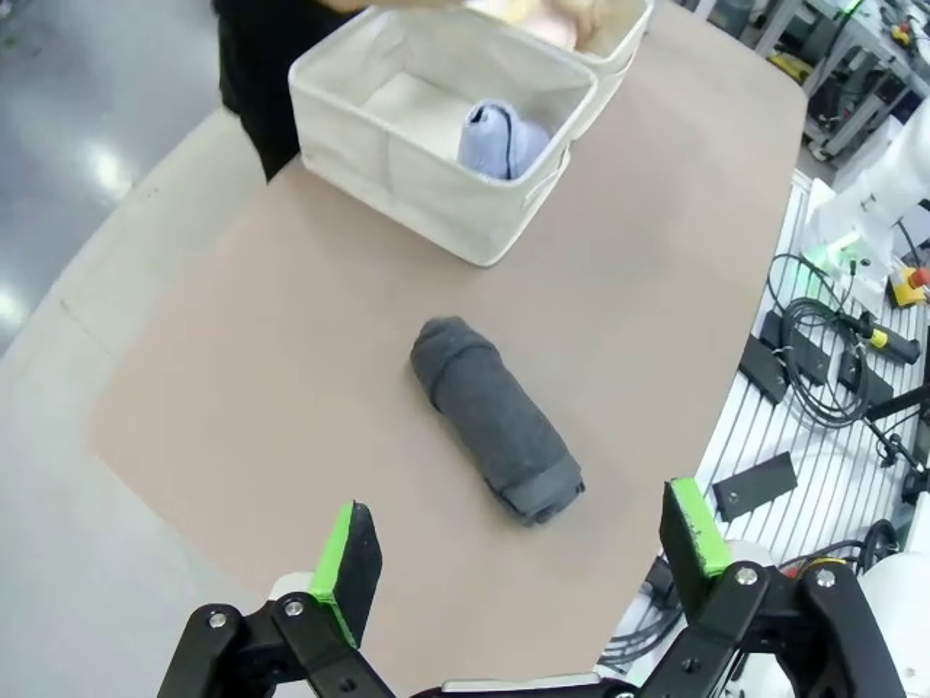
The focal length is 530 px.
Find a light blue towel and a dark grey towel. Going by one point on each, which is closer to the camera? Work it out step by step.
Light blue towel: pixel (499, 146), depth ≈ 49.7 cm
Dark grey towel: pixel (528, 466), depth ≈ 44.3 cm
Compare the depths: 44.3 < 49.7
Closer to the camera: dark grey towel
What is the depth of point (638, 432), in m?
0.539
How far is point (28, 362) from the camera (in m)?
1.285
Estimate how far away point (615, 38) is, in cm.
67.1
